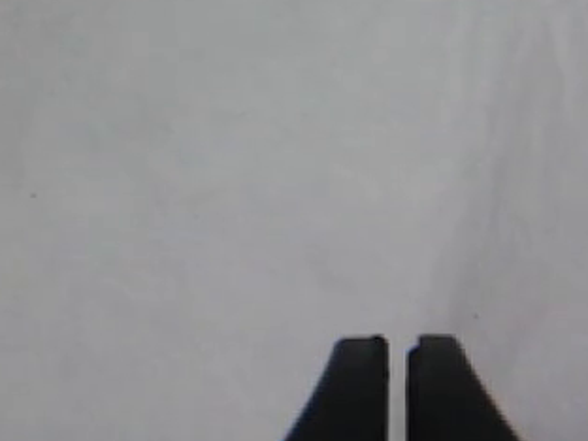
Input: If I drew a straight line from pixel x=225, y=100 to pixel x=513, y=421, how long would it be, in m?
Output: approximately 0.123 m
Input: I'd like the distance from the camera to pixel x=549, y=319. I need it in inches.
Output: approximately 9.2 in
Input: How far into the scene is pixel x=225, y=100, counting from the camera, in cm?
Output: approximately 27.3 cm
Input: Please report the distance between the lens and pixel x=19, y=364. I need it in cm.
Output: approximately 23.1 cm
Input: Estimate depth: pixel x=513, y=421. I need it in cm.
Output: approximately 21.9 cm
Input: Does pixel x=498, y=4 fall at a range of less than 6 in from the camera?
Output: no
